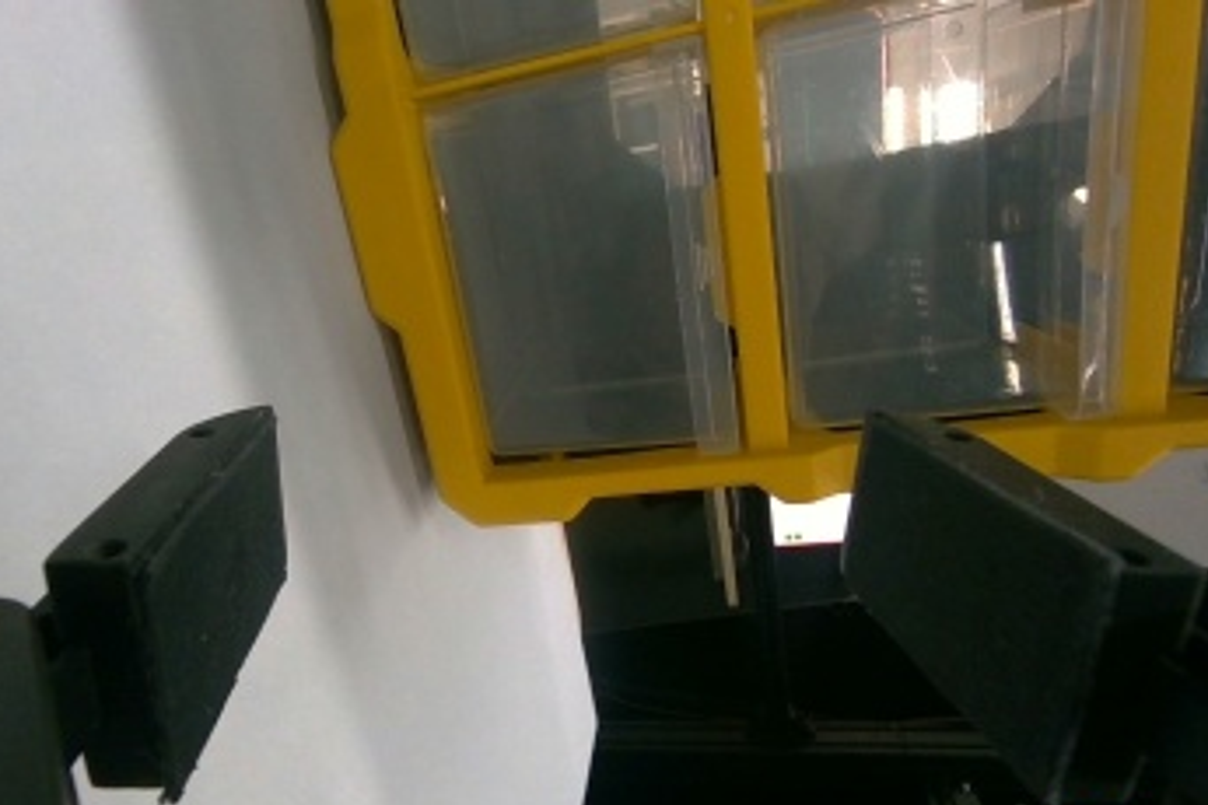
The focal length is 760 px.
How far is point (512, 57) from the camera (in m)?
0.212
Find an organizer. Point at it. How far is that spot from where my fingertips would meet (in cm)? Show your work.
Where the fingertips would meet: at (552, 463), depth ≈ 11.2 cm
Organizer: at (719, 236), depth ≈ 21.4 cm
Ahead = object depth - fingertip depth = 21.4 - 11.2 = 10.2 cm
Right of the fingertips ≈ 5.5 cm
Down from the fingertips ≈ -5.8 cm
Straight-line distance = sqrt(ahead^2 + right^2 + down^2) = sqrt(10.2^2 + 5.5^2 + (-5.8)^2) = 13.0 cm
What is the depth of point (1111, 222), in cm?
19.4
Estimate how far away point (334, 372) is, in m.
0.211
